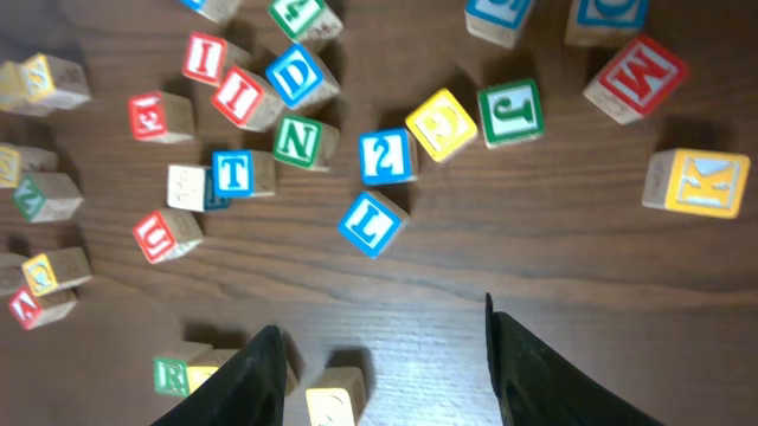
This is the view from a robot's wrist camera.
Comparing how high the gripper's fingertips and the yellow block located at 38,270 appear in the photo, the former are lower.
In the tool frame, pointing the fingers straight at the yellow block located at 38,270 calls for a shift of 27.8cm to the left and 10.3cm down.
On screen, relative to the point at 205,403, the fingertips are higher.
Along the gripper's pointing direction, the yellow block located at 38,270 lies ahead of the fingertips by 19.0cm.
